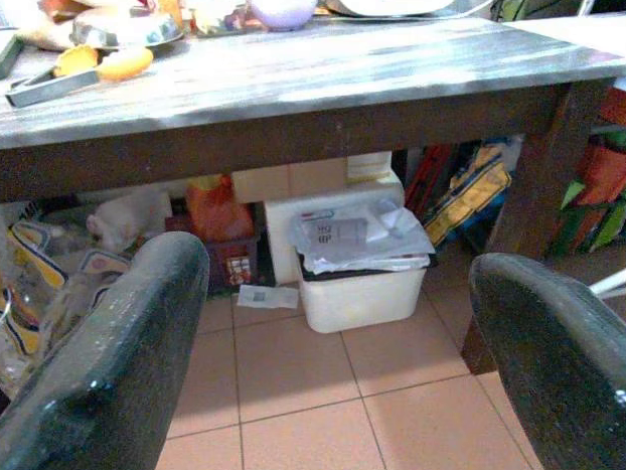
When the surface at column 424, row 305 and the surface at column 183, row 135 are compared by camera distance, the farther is the surface at column 424, row 305.
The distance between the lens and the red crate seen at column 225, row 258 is 1105 millimeters.
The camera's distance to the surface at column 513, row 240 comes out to 706 millimeters.
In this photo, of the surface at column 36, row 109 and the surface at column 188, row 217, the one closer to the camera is the surface at column 36, row 109.
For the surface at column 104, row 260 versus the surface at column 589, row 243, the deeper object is the surface at column 589, row 243.
